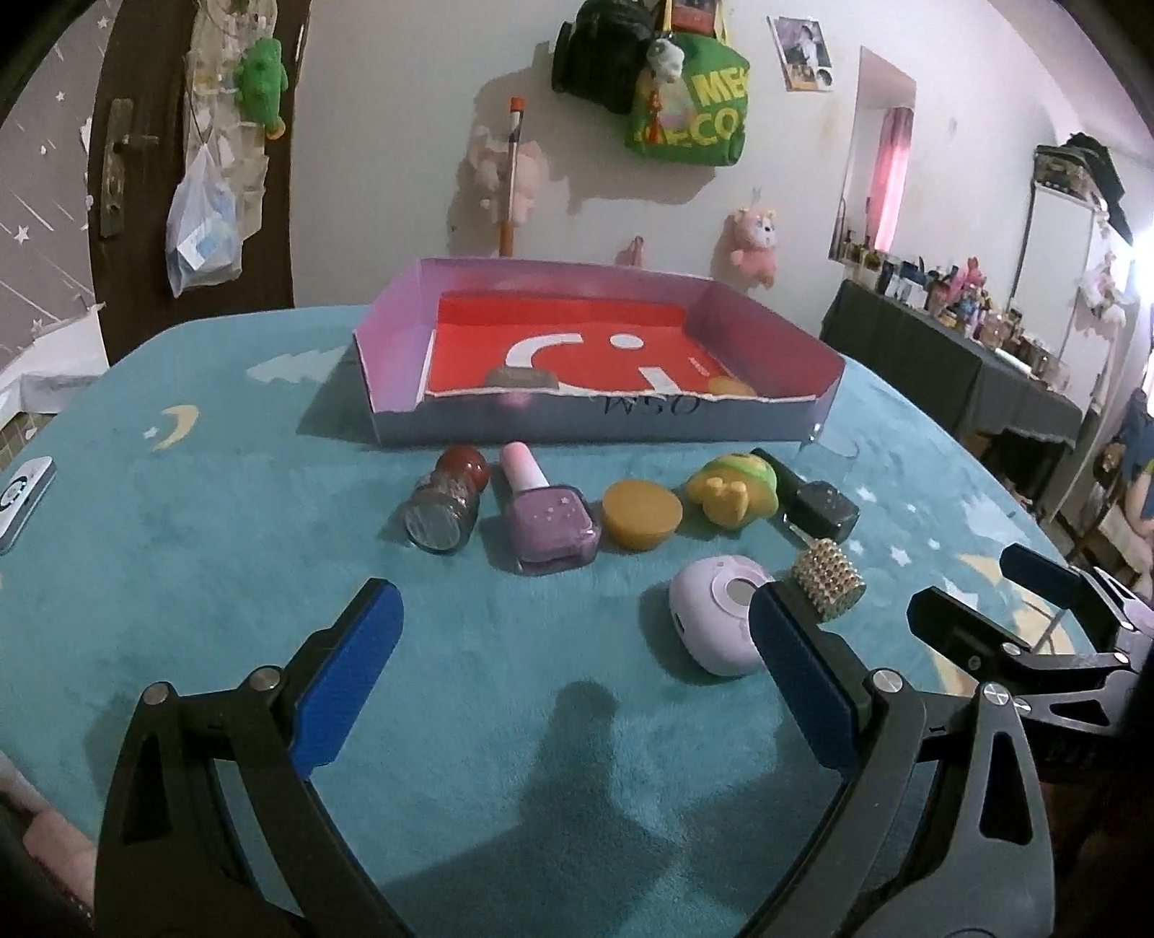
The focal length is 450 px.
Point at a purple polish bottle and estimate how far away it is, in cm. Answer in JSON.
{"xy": [555, 532], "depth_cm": 17.8}
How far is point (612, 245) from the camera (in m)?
1.199
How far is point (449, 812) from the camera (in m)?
0.097
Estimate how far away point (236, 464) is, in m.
0.208
